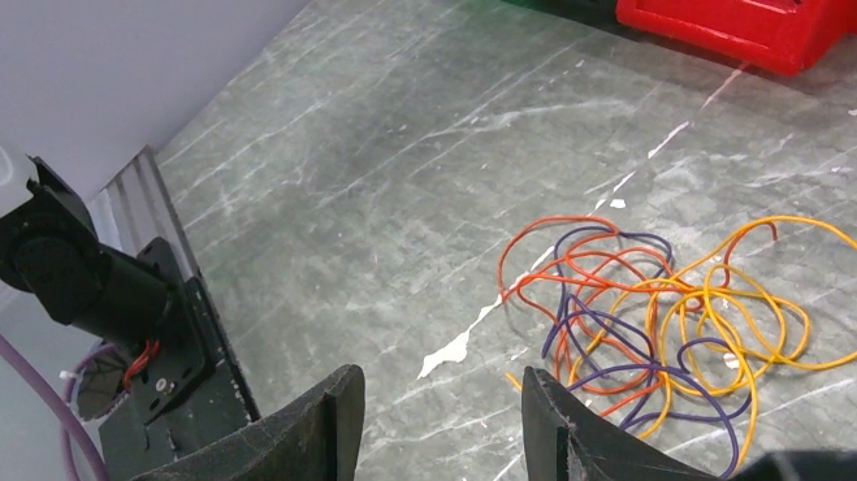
Prompt: So is the red plastic bin located at column 777, row 33 left of the fingers, or right of them? Reply in plain English.
Response: Confirmed: right.

Prompt: How far does the hand need to go straight ahead to be even with the red plastic bin located at column 777, row 33, in cm? Reply in plain English.
Response: Estimated 20.2cm.

